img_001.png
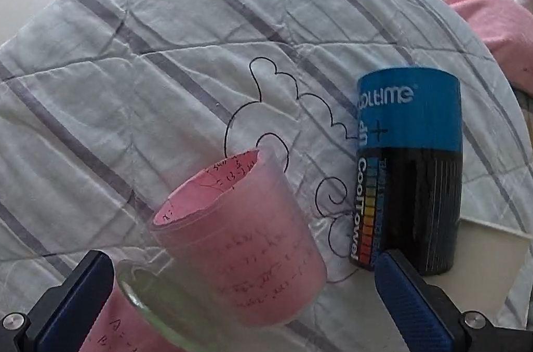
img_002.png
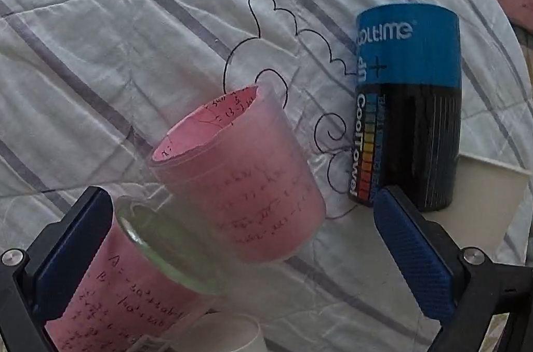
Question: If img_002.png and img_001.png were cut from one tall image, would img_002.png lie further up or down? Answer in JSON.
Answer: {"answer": "down"}

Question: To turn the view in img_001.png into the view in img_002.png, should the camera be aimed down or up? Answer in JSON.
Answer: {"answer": "down"}

